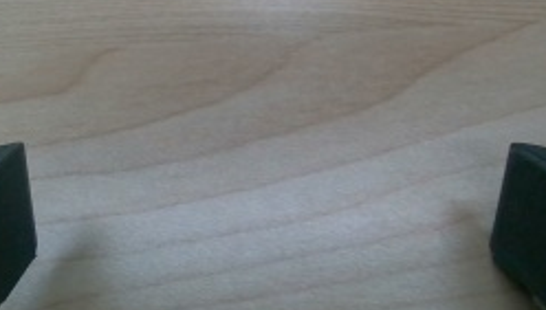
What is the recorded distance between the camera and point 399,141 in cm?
11.4

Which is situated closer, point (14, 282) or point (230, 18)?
point (14, 282)

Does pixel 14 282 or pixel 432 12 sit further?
pixel 432 12

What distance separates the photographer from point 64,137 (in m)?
0.11

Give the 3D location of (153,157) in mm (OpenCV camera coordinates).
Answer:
(-28, 0, 110)

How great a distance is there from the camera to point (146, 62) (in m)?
0.12

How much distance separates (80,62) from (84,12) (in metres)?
0.02

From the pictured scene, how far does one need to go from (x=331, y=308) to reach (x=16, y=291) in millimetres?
65

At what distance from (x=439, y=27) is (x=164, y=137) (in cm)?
7.7

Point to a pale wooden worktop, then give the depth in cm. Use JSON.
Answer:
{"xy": [230, 29], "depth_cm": 12.7}

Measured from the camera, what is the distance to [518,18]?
13.1 cm

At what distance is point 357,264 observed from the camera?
0.334 ft

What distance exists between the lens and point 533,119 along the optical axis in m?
0.12

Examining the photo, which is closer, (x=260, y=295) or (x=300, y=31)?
(x=260, y=295)

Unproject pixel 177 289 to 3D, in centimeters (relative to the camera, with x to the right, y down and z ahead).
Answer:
(-2.0, 2.7, 9.8)

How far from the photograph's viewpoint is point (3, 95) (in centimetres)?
11.6

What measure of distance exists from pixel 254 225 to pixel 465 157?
0.05m

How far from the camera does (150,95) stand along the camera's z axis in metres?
0.12
